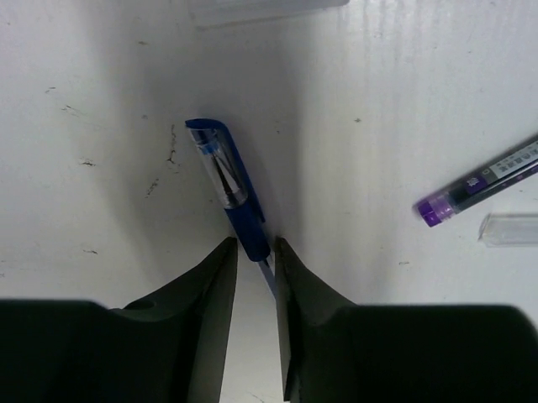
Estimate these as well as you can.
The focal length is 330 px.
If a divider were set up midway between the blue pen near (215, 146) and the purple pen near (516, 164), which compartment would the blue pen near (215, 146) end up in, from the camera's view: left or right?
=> left
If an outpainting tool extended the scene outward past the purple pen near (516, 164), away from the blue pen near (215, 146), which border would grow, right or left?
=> right
